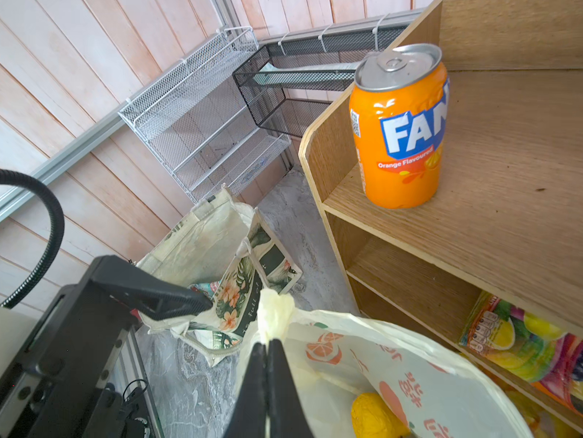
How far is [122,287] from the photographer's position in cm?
14.6

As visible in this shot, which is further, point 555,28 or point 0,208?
point 0,208

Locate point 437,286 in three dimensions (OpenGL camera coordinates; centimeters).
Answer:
(18.7, -8.1, -34.3)

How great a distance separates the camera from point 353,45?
1.365ft

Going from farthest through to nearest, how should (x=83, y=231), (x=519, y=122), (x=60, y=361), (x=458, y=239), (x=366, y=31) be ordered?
1. (x=83, y=231)
2. (x=366, y=31)
3. (x=519, y=122)
4. (x=458, y=239)
5. (x=60, y=361)

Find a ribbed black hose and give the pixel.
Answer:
(53,228)

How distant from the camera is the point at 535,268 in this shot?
0.617ft

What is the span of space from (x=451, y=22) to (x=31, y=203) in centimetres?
79.7

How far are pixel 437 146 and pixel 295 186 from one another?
0.63 metres

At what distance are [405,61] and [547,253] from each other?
158mm

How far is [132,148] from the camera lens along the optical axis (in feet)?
1.86

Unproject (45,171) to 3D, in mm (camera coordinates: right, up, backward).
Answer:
(-503, 92, -442)

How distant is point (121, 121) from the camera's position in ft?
1.66

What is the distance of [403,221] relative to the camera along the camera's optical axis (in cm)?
24.0

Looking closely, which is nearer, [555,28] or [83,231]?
[555,28]

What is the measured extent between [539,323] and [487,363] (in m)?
0.06

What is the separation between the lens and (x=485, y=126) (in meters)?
0.27

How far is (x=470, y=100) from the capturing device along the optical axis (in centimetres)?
30.3
